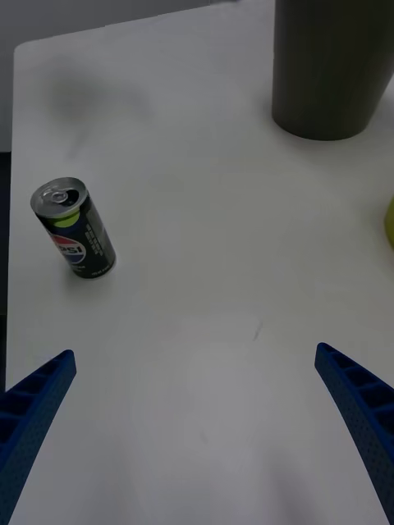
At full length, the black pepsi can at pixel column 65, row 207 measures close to 4 inches.
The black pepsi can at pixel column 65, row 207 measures 2 inches across.
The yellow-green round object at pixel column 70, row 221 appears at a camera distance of 11 inches.
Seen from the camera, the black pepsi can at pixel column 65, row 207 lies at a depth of 11 inches.
